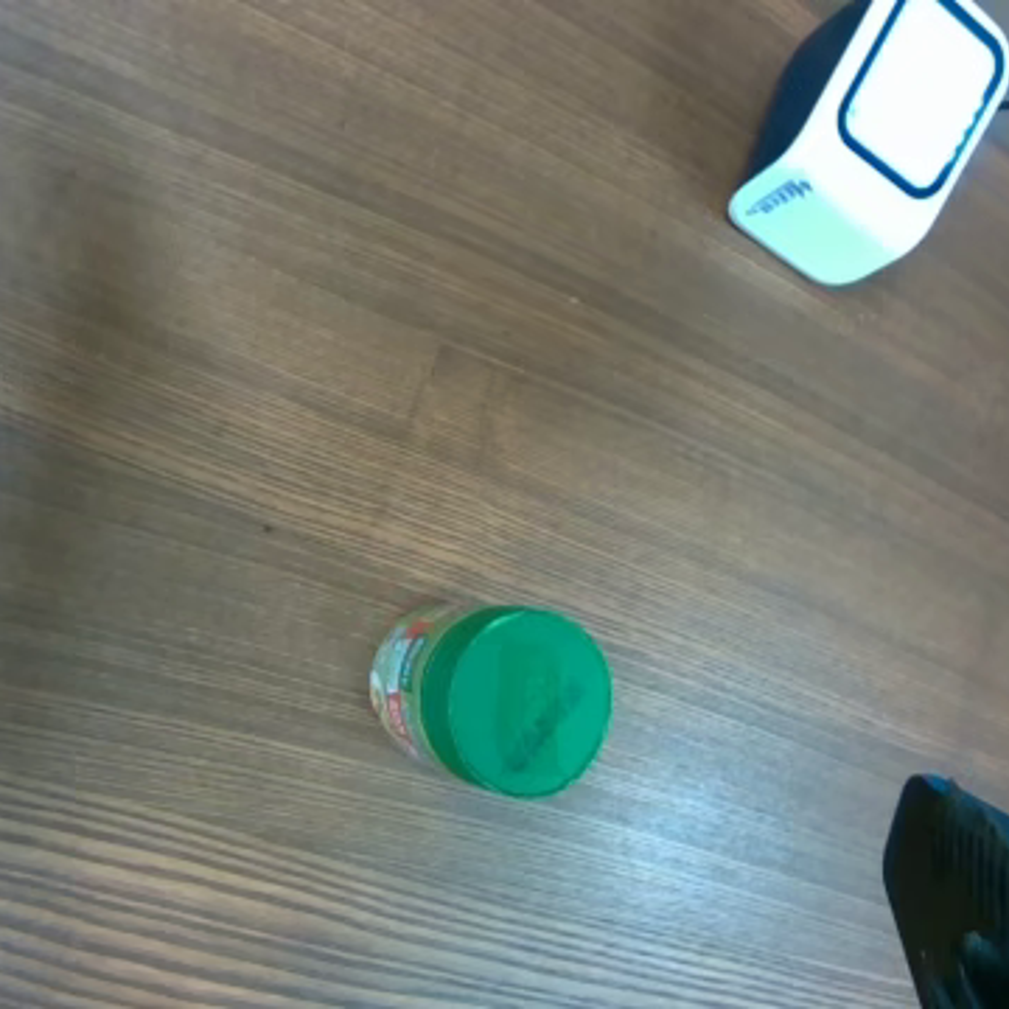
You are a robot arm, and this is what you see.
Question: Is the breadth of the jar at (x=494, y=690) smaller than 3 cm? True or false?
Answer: False.

